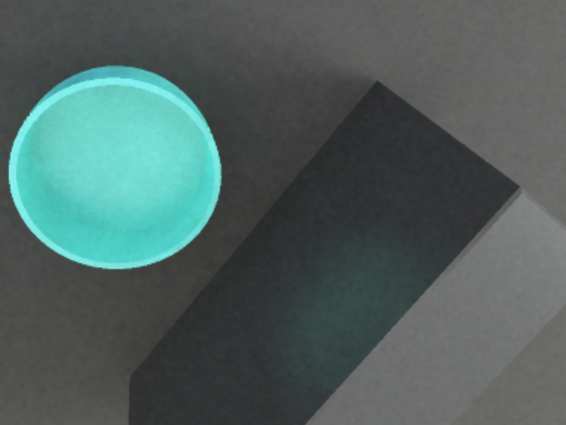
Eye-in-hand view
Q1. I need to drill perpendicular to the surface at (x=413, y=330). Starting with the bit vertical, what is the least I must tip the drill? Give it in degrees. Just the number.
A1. 0

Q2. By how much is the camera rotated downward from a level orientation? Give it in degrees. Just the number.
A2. 64

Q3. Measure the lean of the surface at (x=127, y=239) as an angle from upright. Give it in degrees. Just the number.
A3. 5

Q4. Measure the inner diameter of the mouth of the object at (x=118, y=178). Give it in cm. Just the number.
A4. 5.2

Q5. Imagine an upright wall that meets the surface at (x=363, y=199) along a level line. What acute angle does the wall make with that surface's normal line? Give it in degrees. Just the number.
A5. 90

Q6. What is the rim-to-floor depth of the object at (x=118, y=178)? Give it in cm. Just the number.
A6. 1.9

